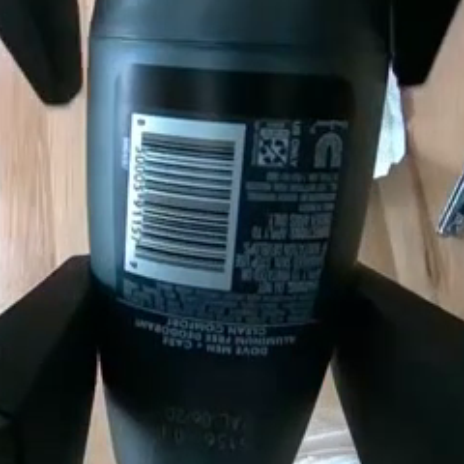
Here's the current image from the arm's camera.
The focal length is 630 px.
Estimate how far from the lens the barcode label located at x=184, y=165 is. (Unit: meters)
approx. 0.081 m
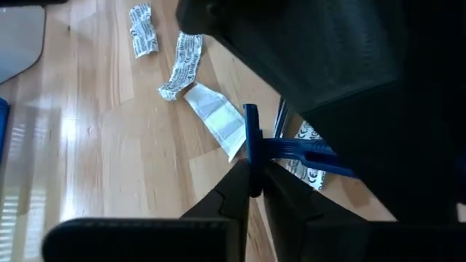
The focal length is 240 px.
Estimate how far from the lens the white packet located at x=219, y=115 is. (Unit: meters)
approx. 0.196 m
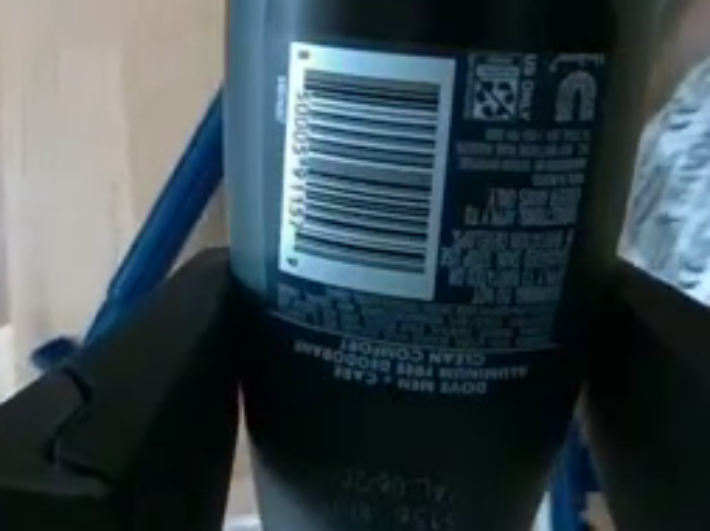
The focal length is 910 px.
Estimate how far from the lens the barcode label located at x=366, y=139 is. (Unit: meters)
approx. 0.082 m
